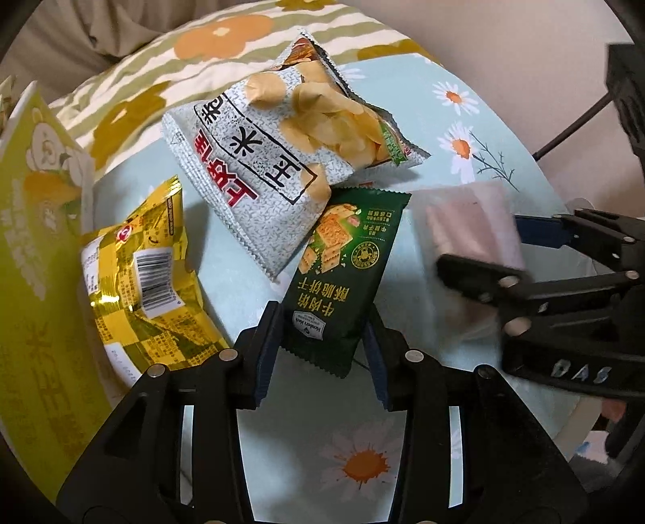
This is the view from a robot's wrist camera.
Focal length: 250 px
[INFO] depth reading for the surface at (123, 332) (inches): 3.4
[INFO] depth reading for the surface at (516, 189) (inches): 6.6
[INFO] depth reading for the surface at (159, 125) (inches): 15.0
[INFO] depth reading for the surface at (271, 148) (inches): 4.2
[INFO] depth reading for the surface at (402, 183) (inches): 6.4
